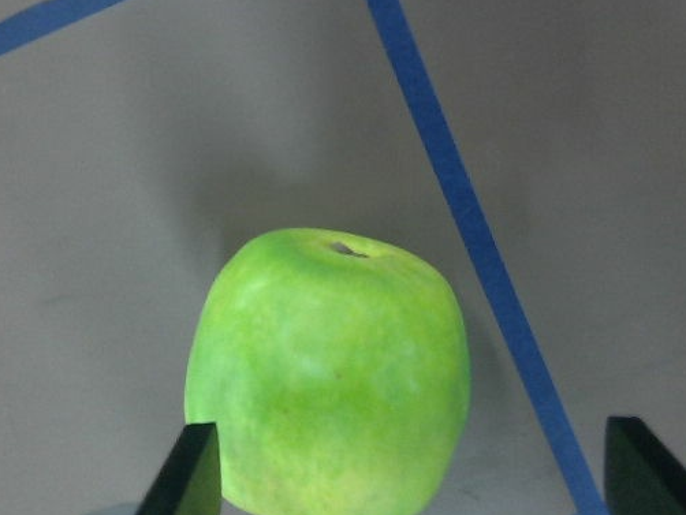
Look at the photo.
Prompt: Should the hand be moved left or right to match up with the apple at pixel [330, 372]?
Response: left

